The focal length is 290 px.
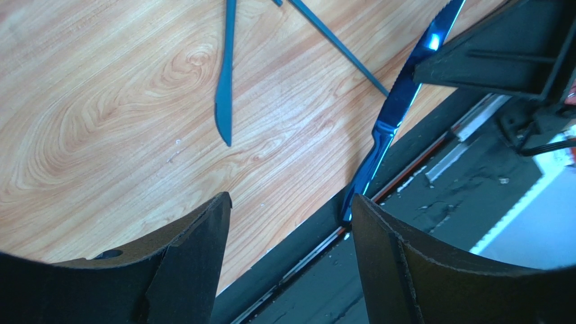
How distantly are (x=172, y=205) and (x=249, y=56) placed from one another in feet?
0.455

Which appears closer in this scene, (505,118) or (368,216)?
(368,216)

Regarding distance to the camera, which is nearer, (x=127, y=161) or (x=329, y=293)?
(x=127, y=161)

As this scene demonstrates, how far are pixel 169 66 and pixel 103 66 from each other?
4.7 cm

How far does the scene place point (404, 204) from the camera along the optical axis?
0.976 ft

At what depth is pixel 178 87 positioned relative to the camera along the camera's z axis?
23.1cm

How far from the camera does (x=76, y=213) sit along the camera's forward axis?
221mm

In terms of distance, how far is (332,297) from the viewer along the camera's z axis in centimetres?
28.6

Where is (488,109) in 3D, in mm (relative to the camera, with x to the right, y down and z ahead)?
(213, -60, 315)

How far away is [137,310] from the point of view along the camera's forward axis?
61mm

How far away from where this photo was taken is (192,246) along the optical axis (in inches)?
3.65

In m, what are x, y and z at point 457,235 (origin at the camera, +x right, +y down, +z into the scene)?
(0.179, 0.077, 0.314)

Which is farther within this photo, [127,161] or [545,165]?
[545,165]

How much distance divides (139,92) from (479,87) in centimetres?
24.9

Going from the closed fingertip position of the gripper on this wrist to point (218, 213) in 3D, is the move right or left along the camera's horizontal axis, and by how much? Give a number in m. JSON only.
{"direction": "left", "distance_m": 0.031}

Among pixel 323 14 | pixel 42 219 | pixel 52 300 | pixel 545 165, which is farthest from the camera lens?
pixel 545 165

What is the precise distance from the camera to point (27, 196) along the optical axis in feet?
0.694

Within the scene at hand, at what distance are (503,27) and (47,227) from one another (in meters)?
0.348

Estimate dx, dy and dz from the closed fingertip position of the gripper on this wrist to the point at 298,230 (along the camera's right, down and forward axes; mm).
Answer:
(6, 43, 126)

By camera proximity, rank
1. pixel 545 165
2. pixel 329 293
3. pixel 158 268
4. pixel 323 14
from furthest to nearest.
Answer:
pixel 545 165 → pixel 329 293 → pixel 323 14 → pixel 158 268

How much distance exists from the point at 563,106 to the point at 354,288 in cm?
30.9

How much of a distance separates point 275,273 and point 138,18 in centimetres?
24.5

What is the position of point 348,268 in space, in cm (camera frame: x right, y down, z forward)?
(5.6, 10.2, 28.8)

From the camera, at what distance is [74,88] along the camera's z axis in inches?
8.35

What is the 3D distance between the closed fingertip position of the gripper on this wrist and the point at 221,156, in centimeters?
11.6

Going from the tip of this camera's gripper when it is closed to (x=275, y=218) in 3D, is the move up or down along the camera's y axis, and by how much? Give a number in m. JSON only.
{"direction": "down", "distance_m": 0.029}

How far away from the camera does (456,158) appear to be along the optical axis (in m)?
0.309
